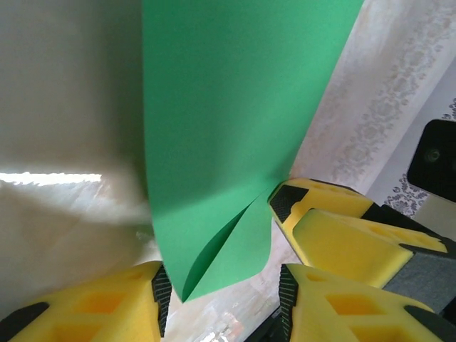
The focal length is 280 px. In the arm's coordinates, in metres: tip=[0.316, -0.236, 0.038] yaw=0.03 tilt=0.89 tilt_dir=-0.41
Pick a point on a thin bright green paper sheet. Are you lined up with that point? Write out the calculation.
Thin bright green paper sheet: pixel (238, 70)
Where the gripper would land if lowered straight down: (184, 239)
Offset right in the image: about 0.028 m
Offset up in the image: about 0.055 m
Image right, in the arm's axes = (cos(yaw), sin(yaw)) = (cos(0.03), sin(0.03)) = (1.000, 0.030)
Image up, in the arm's axes = (-sin(yaw), cos(yaw)) = (-0.030, 1.000)
Move = offset right * image right + offset up * image up = 0.028 * (1.000, 0.030) + 0.055 * (-0.030, 1.000) = (0.026, 0.056) m
New position = tip + move = (0.316, -0.236) + (0.026, 0.056) = (0.342, -0.180) m
Distance to move = sqrt(0.026^2 + 0.056^2) = 0.062 m
Lined up (within 0.02 m)? 0.062 >= 0.02, so no
